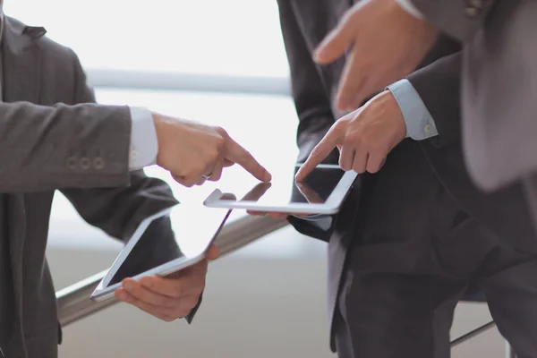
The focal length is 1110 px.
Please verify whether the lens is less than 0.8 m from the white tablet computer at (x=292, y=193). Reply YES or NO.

NO

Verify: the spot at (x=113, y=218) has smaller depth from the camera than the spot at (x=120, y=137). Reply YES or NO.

NO

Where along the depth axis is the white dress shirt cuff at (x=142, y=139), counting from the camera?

The depth is 1.57 m.

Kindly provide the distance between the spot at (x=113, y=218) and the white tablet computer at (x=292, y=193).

Roughly 0.44 m.

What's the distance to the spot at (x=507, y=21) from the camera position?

It's about 1.18 m away.

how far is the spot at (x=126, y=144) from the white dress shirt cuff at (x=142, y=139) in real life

I get 0.03 m.

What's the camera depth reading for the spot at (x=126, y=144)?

It's roughly 1.56 m from the lens.

